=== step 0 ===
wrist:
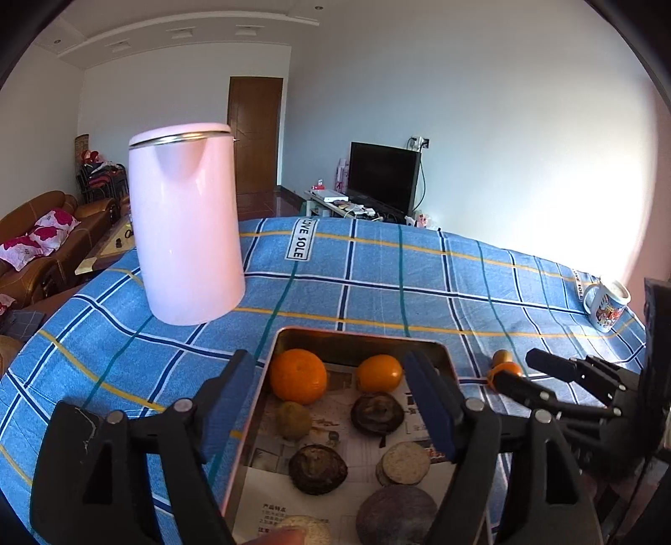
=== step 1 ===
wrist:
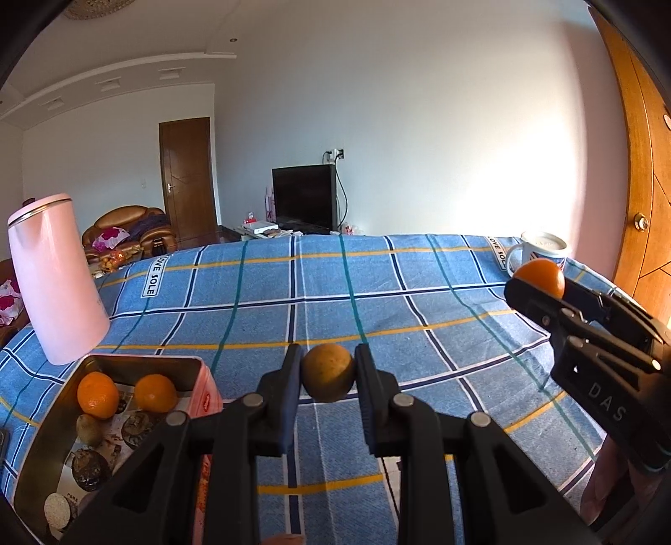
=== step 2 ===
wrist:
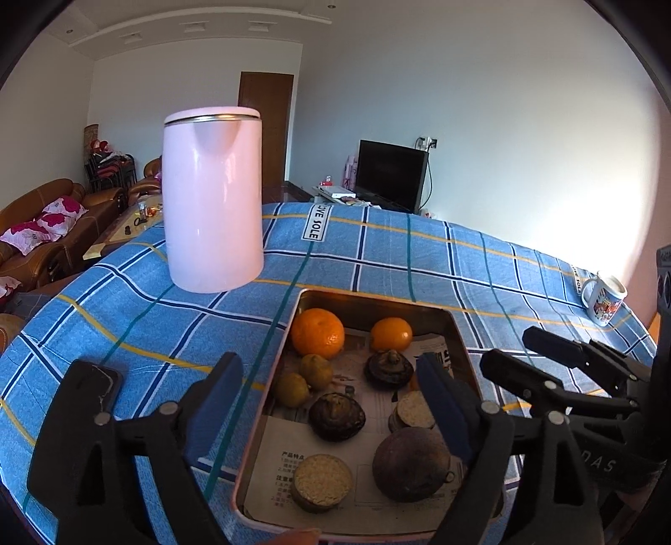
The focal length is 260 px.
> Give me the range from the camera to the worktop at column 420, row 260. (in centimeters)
I'd estimate 39.1 centimetres.
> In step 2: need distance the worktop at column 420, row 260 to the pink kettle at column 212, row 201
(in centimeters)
Roughly 31.2 centimetres in a straight line.
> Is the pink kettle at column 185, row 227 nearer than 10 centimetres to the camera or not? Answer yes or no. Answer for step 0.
No.
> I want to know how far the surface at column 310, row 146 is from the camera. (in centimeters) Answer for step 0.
Maybe 298.5 centimetres.
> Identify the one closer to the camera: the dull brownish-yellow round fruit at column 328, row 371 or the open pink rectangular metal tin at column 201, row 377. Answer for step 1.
The nearer one is the dull brownish-yellow round fruit.
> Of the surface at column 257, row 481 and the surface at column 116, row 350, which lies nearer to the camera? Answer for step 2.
It looks like the surface at column 257, row 481 is nearer.
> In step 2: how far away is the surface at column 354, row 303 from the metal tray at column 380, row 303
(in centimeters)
Estimated: 2.4 centimetres.
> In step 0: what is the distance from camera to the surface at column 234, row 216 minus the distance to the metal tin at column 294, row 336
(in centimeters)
That's about 6.0 centimetres.
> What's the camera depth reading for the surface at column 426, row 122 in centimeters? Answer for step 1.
The camera is 105.4 centimetres from the surface at column 426, row 122.
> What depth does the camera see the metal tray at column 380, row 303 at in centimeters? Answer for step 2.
23.8 centimetres or so.
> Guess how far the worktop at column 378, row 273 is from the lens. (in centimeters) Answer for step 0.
The worktop at column 378, row 273 sits about 37.1 centimetres away.
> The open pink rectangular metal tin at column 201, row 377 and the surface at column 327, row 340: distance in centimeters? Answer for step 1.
Somewhere around 14.5 centimetres.
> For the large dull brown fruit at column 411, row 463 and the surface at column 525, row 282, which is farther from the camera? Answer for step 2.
My answer is the surface at column 525, row 282.
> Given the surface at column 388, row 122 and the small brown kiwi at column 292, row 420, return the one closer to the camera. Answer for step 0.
Pretty sure it's the small brown kiwi at column 292, row 420.
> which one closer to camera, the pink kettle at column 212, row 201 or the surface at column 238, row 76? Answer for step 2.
Pretty sure it's the pink kettle at column 212, row 201.
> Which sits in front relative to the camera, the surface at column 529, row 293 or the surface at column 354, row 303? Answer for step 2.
I'd say the surface at column 354, row 303.
